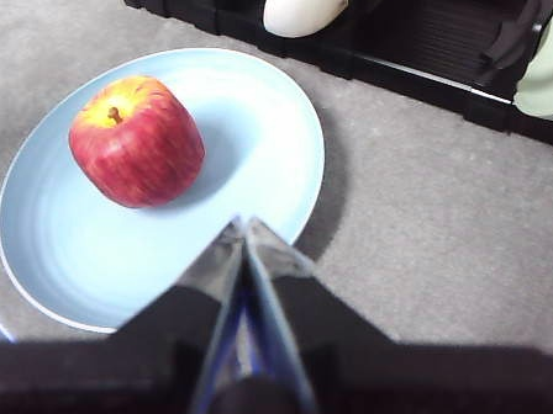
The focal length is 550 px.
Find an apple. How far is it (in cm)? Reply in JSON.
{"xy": [135, 143], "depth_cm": 29.2}
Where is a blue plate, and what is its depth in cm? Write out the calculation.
Location: (89, 258)
Edge pixels: (1, 254), (310, 102)
Size in the image = sqrt((310 - 1)**2 + (254 - 102)**2) = 344 px
True size ~ 20.0 cm
Distance = focal length * true size / size in the image = 550 * 20.0 / 344 = 32.0 cm
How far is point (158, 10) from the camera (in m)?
0.47
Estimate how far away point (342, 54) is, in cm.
36.5
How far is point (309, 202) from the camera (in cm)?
29.9
